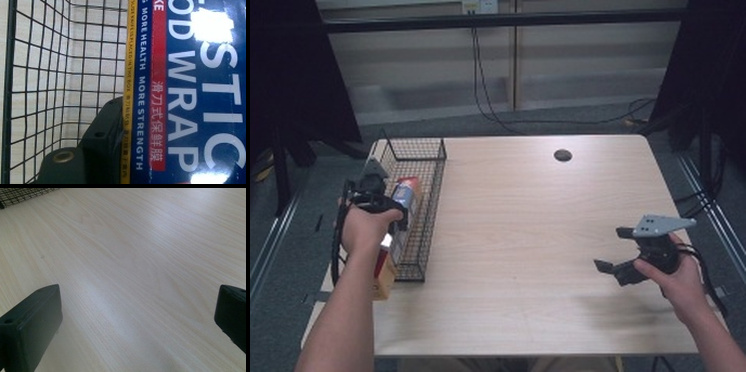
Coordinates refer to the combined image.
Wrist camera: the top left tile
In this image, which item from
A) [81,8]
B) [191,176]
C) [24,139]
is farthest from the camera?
[81,8]

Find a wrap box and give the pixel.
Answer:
(195, 99)

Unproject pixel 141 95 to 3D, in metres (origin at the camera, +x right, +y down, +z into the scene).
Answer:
(0.006, 0.001, 0.076)

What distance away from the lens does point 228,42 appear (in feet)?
0.26

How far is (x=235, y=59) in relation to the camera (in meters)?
0.08

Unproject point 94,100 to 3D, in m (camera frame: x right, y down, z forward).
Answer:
(-0.021, 0.006, 0.191)

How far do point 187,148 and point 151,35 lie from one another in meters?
0.04

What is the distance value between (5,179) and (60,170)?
69mm

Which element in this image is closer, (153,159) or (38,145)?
(153,159)

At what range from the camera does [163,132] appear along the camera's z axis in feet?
0.23

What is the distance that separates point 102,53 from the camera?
0.19 m

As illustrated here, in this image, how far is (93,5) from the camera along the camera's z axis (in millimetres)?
189

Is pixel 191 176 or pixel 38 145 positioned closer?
pixel 191 176

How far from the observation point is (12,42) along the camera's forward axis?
11.8 centimetres

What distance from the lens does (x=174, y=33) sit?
3.14 inches

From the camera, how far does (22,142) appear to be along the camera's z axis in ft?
0.65

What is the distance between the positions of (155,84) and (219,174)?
1.33 inches

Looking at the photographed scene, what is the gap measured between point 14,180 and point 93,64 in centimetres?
11.1
